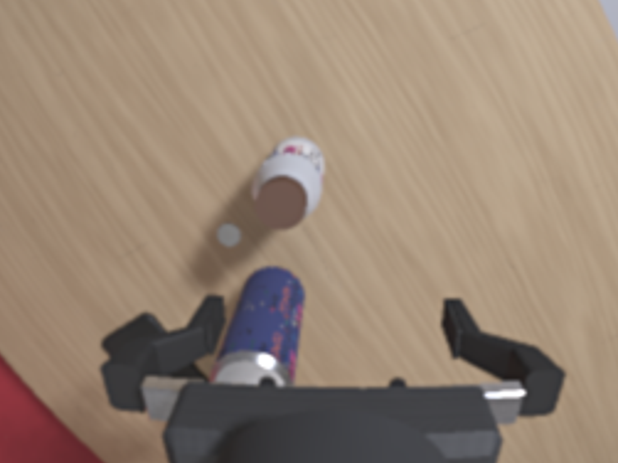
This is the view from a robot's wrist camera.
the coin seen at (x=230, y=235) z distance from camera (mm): 406
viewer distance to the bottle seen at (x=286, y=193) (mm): 283
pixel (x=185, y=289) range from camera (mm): 429
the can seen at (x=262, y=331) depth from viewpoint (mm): 317
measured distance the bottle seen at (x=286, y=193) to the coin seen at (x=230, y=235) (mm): 136
